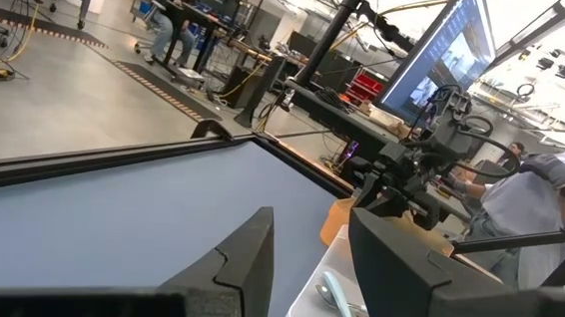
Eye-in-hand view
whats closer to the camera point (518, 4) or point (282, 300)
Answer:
point (282, 300)
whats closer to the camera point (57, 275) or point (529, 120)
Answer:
point (57, 275)
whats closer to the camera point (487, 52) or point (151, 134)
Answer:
point (487, 52)
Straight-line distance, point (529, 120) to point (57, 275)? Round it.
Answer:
411 cm
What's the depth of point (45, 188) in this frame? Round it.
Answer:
33 cm
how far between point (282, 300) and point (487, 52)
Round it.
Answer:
112 cm
